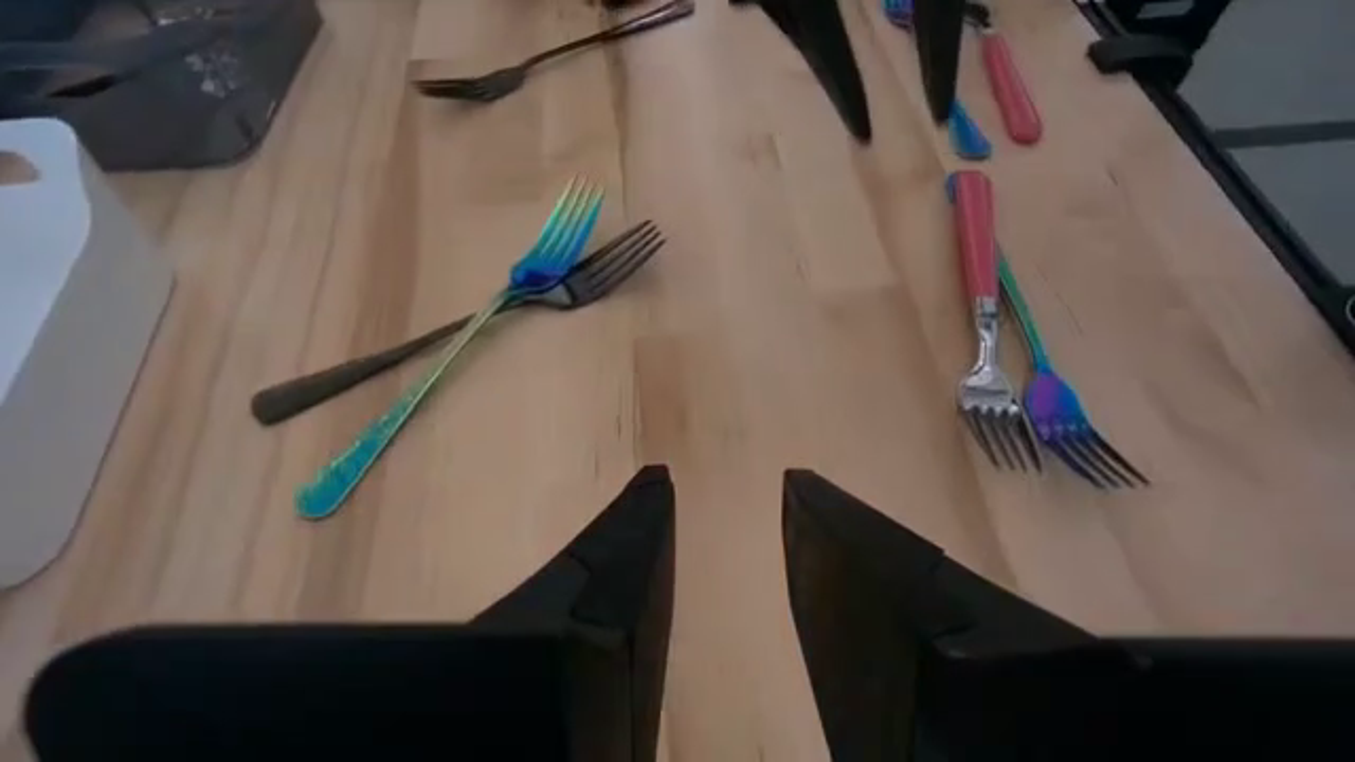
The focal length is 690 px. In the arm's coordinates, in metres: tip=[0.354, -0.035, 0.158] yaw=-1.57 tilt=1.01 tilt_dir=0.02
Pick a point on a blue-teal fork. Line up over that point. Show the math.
Blue-teal fork: pixel (538, 274)
Where the gripper would land: (728, 728)
Gap right in the image ≈ -0.086 m
Gap up in the image ≈ 0.202 m
Image right, in the arm's axes = (cos(yaw), sin(yaw)) = (cos(-1.57), sin(-1.57)) = (0.001, -1.000)
Image up, in the arm's axes = (-sin(yaw), cos(yaw)) = (1.000, 0.001)
Move = gap right × image right + gap up × image up = -0.086 × (0.001, -1.000) + 0.202 × (1.000, 0.001) = (0.202, 0.086) m
Goal = tip + move = (0.354, -0.035) + (0.202, 0.086) = (0.556, 0.051) m
Distance to move = √(0.202² + 0.086²) = 0.220 m
Lined up to begin with (within 0.02 m)? 0.220 ≥ 0.02, so no
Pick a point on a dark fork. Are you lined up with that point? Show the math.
Dark fork: pixel (600, 274)
Where the gripper would land: (728, 728)
Gap right in the image ≈ -0.057 m
Gap up in the image ≈ 0.205 m
Image right, in the arm's axes = (cos(yaw), sin(yaw)) = (cos(-1.57), sin(-1.57)) = (0.001, -1.000)
Image up, in the arm's axes = (-sin(yaw), cos(yaw)) = (1.000, 0.001)
Move = gap right × image right + gap up × image up = -0.057 × (0.001, -1.000) + 0.205 × (1.000, 0.001) = (0.205, 0.057) m
Goal = tip + move = (0.354, -0.035) + (0.205, 0.057) = (0.559, 0.022) m
Distance to move = √(0.205² + 0.057²) = 0.213 m
Lined up (within 0.02 m)? 0.213 ≥ 0.02, so no
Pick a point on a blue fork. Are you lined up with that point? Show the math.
Blue fork: pixel (970, 147)
Where the gripper would land: (728, 728)
Gap right in the image ≈ 0.153 m
Gap up in the image ≈ 0.304 m
Image right, in the arm's axes = (cos(yaw), sin(yaw)) = (cos(-1.57), sin(-1.57)) = (0.001, -1.000)
Image up, in the arm's axes = (-sin(yaw), cos(yaw)) = (1.000, 0.001)
Move = gap right × image right + gap up × image up = 0.153 × (0.001, -1.000) + 0.304 × (1.000, 0.001) = (0.304, -0.153) m
Goal = tip + move = (0.354, -0.035) + (0.304, -0.153) = (0.658, -0.188) m
Distance to move = √(0.304² + (-0.153)²) = 0.340 m
Lined up (within 0.02 m)? 0.340 ≥ 0.02, so no
